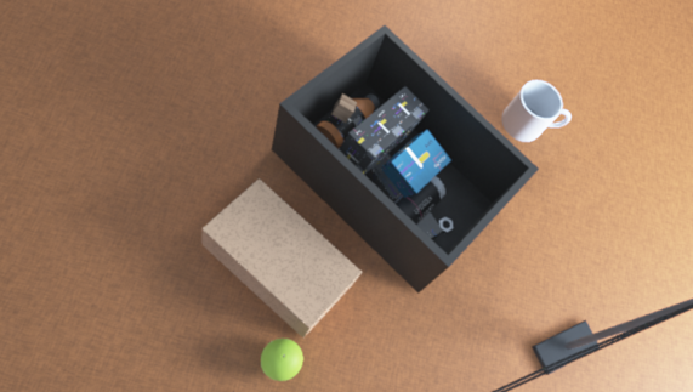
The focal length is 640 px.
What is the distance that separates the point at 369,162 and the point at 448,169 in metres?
0.234

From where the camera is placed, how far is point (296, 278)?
1.028m

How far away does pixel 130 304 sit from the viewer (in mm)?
1051

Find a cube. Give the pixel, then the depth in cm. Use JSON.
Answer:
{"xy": [344, 108], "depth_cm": 110.0}

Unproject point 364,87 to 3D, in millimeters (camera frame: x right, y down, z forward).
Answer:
(38, -219, 1287)

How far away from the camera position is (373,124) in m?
1.097

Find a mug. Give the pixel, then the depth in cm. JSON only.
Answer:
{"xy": [539, 104], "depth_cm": 132.1}

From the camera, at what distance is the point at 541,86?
1.276 m

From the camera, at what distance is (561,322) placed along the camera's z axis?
1.174 m

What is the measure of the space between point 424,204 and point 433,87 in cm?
21.2

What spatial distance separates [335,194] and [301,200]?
8.0 centimetres

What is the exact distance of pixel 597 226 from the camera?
50.00 inches

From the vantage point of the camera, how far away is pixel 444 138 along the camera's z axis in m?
1.218

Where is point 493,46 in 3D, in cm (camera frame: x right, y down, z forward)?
(32.9, -33.4, 139.8)

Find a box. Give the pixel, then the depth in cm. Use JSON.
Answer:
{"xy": [279, 256], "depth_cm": 103.7}

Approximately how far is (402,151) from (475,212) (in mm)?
218

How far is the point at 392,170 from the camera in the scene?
1107 mm
